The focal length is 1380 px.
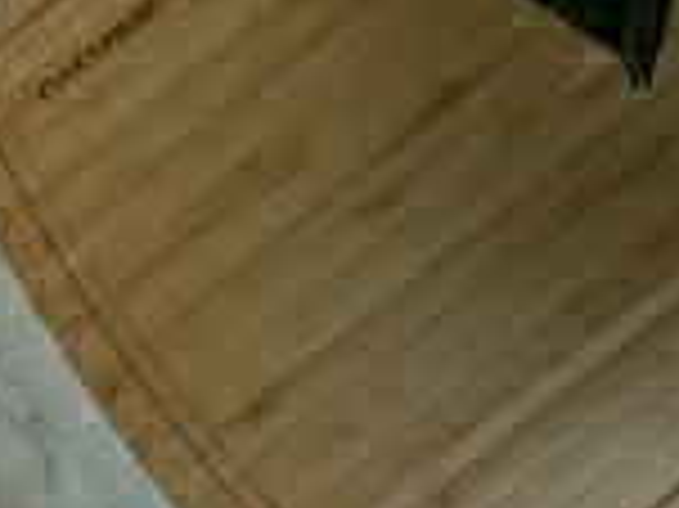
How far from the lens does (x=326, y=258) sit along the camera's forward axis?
1.512ft

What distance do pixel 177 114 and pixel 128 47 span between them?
0.099 ft

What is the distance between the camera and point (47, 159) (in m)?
0.49

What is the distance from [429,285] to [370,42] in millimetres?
85

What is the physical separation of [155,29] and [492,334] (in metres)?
0.16

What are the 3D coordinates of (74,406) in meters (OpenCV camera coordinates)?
(-0.088, 0.052, 0.488)

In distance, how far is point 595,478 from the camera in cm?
42.5

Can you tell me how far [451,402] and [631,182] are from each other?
91 mm

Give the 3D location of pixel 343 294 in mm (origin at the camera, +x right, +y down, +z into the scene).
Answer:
(1, 13, 457)

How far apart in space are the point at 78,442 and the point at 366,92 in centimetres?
15.2

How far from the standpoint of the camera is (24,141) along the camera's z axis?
49.7cm

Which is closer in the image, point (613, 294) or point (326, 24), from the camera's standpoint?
point (613, 294)

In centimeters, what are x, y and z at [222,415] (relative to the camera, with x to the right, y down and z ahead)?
(-3.7, 5.2, 45.9)

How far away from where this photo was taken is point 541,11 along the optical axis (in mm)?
459

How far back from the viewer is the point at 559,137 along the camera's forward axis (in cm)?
44.9

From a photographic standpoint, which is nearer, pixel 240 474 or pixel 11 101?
pixel 240 474

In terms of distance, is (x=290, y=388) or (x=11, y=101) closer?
(x=290, y=388)

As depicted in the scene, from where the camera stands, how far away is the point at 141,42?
49.4cm

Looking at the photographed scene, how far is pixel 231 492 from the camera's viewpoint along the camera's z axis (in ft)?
1.49

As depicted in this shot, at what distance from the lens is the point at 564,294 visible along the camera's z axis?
0.44 meters

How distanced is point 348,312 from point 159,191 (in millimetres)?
77
